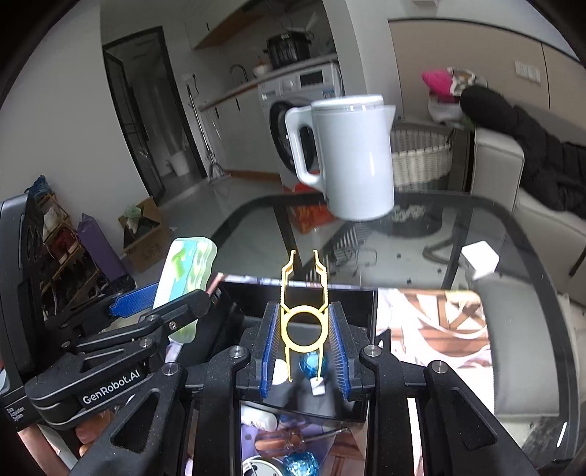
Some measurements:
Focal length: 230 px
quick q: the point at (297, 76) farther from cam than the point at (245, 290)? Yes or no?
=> Yes.
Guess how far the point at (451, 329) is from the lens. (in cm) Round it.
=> 21 centimeters.
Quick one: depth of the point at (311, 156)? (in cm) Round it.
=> 117 centimeters.
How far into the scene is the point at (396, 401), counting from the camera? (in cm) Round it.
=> 5 centimeters.
